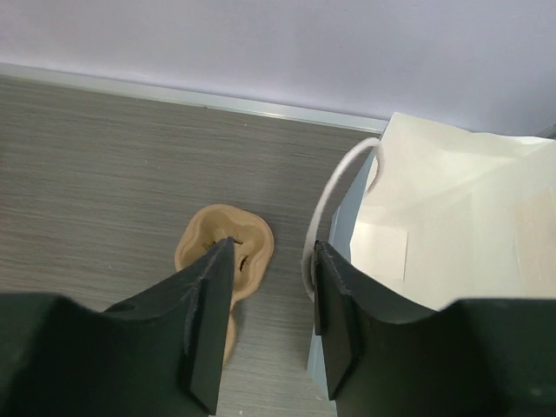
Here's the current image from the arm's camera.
I need the actual distance from point column 334, row 195 to point column 291, row 107, not the on-screen one. Use cm. Format: JSON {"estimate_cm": 16.2}
I need the actual distance from point column 345, row 275 to point column 208, row 195, not the on-screen one. Use cm. Format: JSON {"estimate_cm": 41.2}
I need the actual distance from point column 241, row 292 to point column 344, row 89, not the on-screen one. Use cm. Format: JSON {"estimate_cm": 33.1}
Depth estimate for point column 208, row 195, please. Use cm. Format: JSON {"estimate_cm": 49.3}
